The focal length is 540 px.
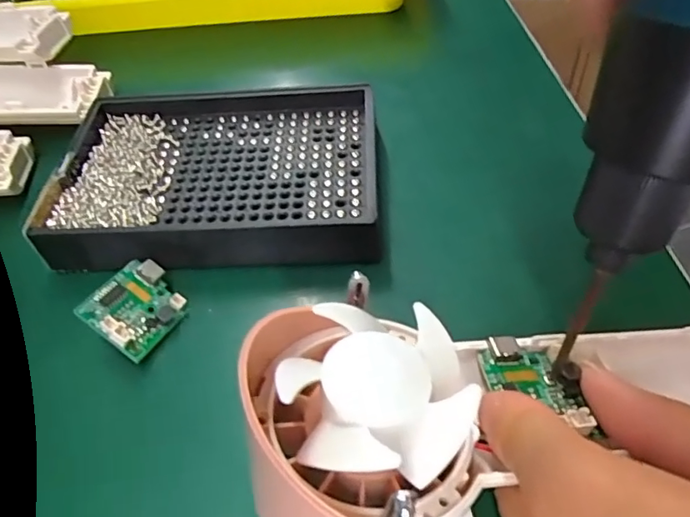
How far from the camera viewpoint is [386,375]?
0.427ft

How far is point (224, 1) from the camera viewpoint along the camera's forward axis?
1.026 ft

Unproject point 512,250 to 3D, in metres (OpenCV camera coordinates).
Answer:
(0.068, -0.003, 0.217)

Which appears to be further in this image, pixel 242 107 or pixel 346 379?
pixel 242 107

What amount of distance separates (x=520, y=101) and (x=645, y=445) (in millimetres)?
190

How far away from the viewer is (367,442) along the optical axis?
0.118 metres

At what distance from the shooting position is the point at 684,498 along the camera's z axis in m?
0.087

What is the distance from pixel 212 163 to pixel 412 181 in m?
0.091

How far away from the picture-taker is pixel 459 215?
9.06 inches

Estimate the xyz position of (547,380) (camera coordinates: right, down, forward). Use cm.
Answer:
(5.8, 3.5, 15.5)

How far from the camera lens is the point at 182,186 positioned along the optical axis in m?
0.233

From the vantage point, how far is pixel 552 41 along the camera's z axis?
92.4 cm

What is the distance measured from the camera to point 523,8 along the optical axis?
89.7 cm

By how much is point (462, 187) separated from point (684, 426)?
0.451 feet

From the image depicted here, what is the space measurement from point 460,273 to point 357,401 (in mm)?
103

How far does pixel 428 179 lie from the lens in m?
0.246

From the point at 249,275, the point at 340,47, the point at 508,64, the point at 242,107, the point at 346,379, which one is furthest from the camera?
the point at 340,47

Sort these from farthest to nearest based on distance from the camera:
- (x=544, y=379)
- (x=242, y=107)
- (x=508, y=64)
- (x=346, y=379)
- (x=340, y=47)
(x=340, y=47)
(x=508, y=64)
(x=242, y=107)
(x=544, y=379)
(x=346, y=379)

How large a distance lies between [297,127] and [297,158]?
0.022m

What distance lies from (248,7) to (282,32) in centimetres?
2.9

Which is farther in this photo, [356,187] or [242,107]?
[242,107]

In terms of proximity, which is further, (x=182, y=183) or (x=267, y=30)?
(x=267, y=30)

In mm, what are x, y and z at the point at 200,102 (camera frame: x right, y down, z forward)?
(-70, -75, 259)
